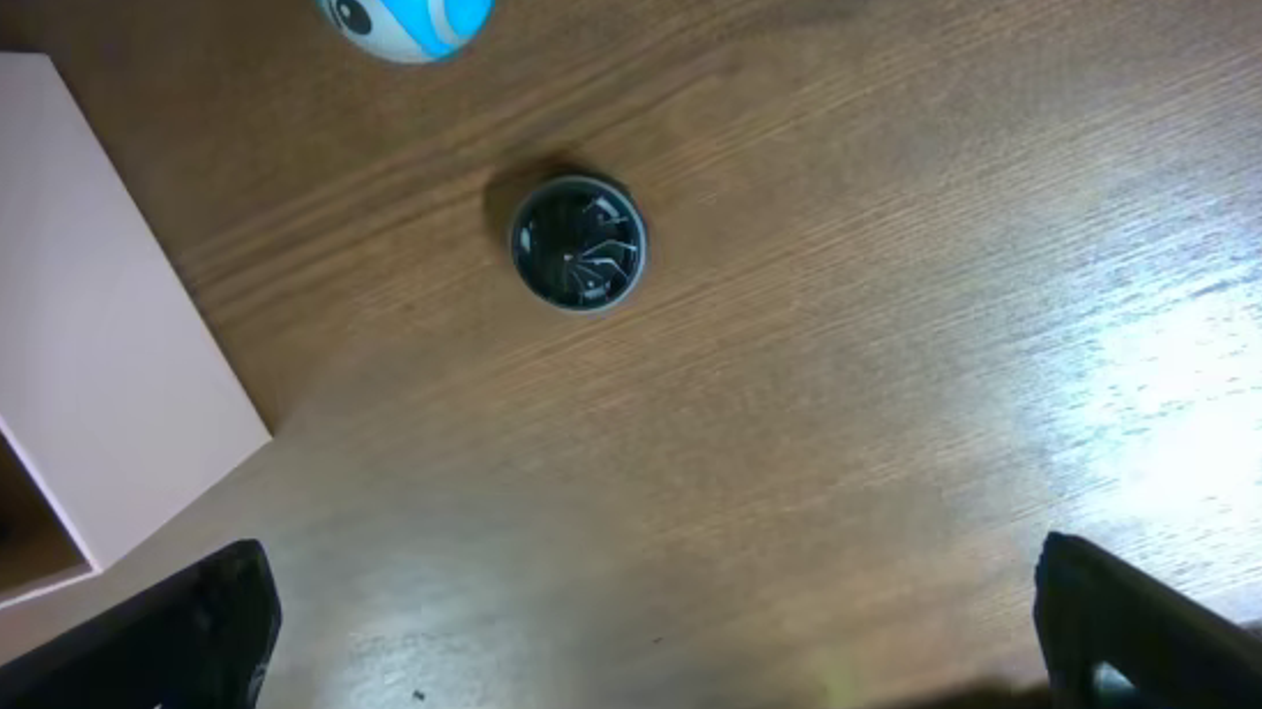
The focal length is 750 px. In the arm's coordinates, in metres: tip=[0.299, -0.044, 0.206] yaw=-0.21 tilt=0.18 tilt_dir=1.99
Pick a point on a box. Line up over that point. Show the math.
Box: at (113, 424)
Where the gripper would land: (696, 245)
Gap right in the picture ≈ -0.203 m
Gap up in the picture ≈ -0.055 m
Picture right, in the arm's axes = (cos(yaw), sin(yaw)) = (cos(-0.21), sin(-0.21)) = (0.978, -0.208)
Picture up, in the arm's axes = (-sin(yaw), cos(yaw)) = (0.208, 0.978)
Move = gap right × picture right + gap up × picture up = -0.203 × (0.978, -0.208) + (-0.055) × (0.208, 0.978) = (-0.210, -0.012) m
New position = tip + move = (0.299, -0.044) + (-0.210, -0.012) = (0.089, -0.056) m
Distance to move = √((-0.210)² + (-0.012)²) = 0.210 m
Lined up already (within 0.02 m)? 0.210 ≥ 0.02, so no
